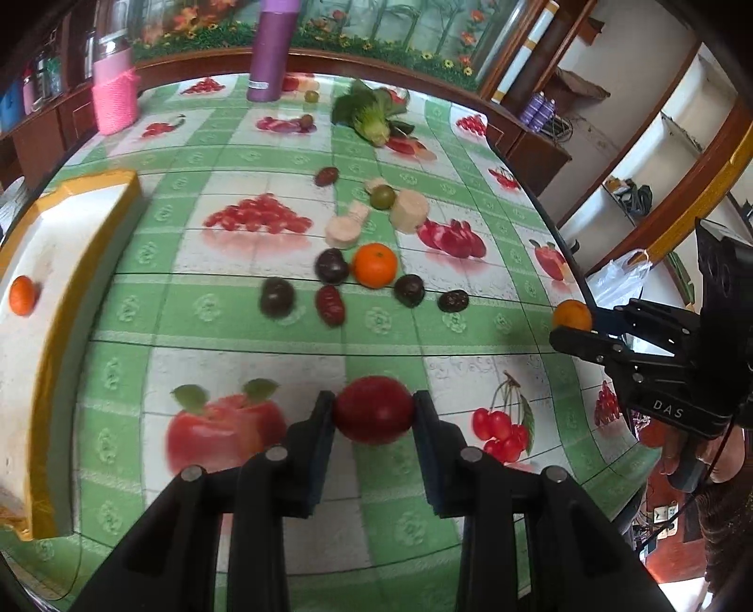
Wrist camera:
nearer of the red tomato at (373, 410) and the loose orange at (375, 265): red tomato
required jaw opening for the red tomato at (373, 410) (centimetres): 3
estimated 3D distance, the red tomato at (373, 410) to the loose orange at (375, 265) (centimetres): 13
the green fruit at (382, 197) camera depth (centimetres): 26
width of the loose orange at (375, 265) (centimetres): 3
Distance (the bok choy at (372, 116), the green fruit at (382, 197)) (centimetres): 17
